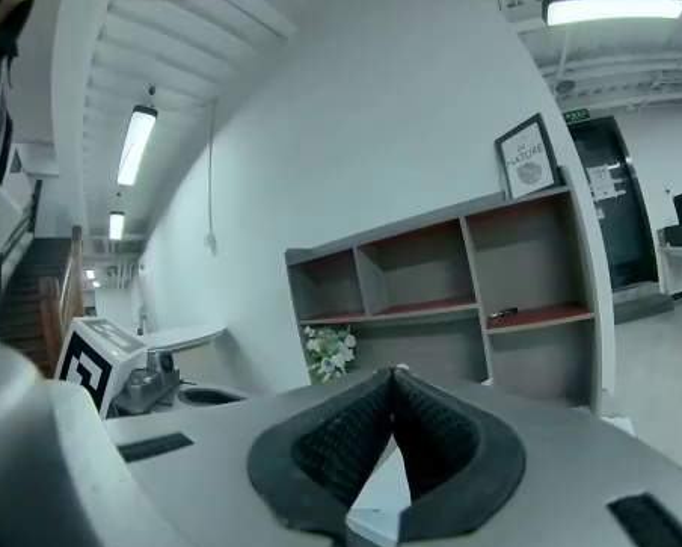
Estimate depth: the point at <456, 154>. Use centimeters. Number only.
56.1
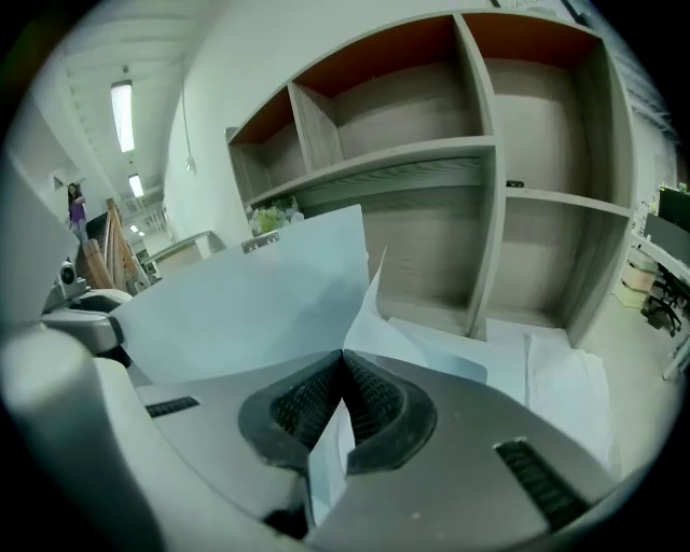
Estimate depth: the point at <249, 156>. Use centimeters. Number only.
43.2
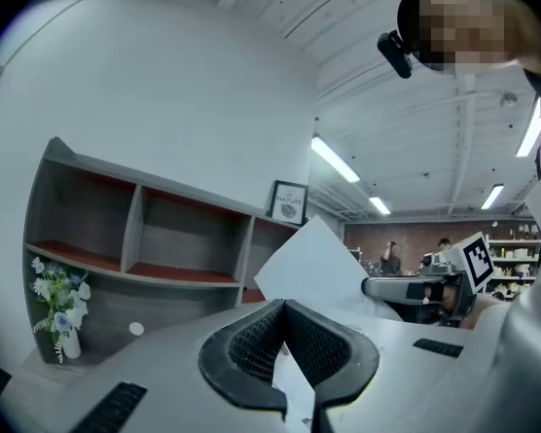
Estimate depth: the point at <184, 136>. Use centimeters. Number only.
45.9
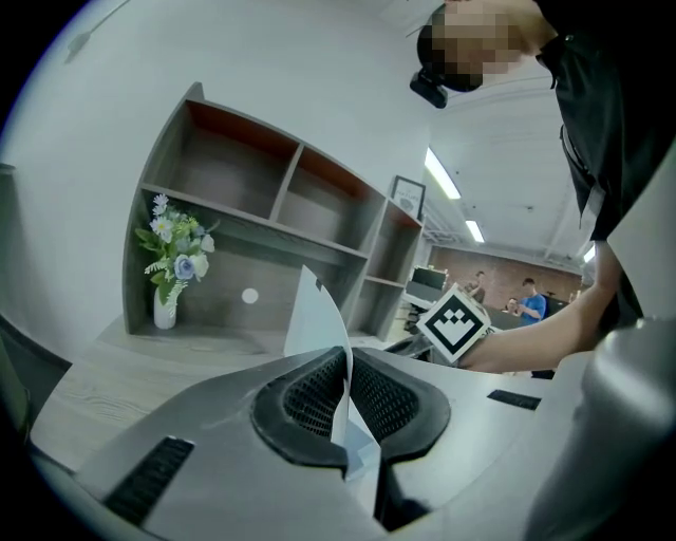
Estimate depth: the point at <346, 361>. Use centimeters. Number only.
9.9
